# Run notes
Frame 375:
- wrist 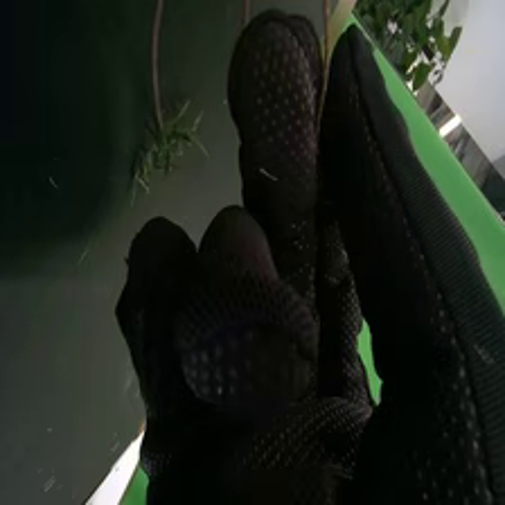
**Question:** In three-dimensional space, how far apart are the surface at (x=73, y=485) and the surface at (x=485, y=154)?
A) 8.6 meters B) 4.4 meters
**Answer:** B

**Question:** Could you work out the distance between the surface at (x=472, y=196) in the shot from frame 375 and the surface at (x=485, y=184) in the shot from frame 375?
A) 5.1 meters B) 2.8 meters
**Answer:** B

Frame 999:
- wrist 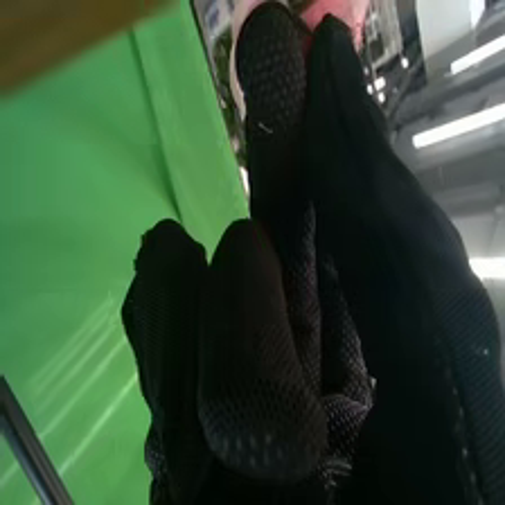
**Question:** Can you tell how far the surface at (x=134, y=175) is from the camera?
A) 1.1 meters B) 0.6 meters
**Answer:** A

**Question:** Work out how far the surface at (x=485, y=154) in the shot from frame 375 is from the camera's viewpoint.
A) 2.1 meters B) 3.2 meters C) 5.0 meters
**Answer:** B

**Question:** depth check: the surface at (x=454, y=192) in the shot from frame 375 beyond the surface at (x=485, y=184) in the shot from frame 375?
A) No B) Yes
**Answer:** A

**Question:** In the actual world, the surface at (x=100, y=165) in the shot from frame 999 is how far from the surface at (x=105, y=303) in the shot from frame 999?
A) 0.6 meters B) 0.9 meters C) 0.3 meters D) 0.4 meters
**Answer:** C

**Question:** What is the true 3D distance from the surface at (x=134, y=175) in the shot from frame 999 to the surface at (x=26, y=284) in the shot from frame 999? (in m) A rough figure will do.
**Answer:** 0.4 meters

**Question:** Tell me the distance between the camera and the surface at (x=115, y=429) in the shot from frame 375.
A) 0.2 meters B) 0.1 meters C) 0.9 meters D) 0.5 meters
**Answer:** A

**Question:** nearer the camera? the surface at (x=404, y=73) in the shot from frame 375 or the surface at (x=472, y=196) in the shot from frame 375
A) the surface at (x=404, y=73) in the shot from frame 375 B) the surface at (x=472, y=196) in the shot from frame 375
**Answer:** B

